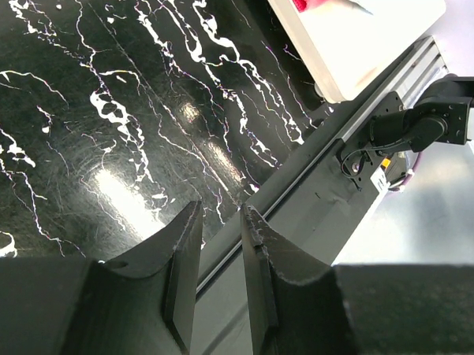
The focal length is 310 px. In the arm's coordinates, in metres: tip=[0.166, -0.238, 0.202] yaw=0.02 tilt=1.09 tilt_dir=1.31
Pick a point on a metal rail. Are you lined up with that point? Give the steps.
Metal rail: at (360, 120)
Where the gripper would land if lowered straight down: (132, 211)
Offset right in the image ≈ 0.354 m
Offset up in the image ≈ 0.154 m
Image right, in the arm's axes = (cos(yaw), sin(yaw)) = (cos(0.02), sin(0.02)) = (1.000, 0.020)
Image up, in the arm's axes = (-sin(yaw), cos(yaw)) = (-0.020, 1.000)
Move = offset right × image right + offset up × image up = 0.354 × (1.000, 0.020) + 0.154 × (-0.020, 1.000) = (0.351, 0.161) m
Goal = tip + move = (0.166, -0.238) + (0.351, 0.161) = (0.517, -0.077) m
Distance to move = √(0.351² + 0.161²) = 0.386 m
Lined up (within 0.02 m)? 0.386 ≥ 0.02, so no
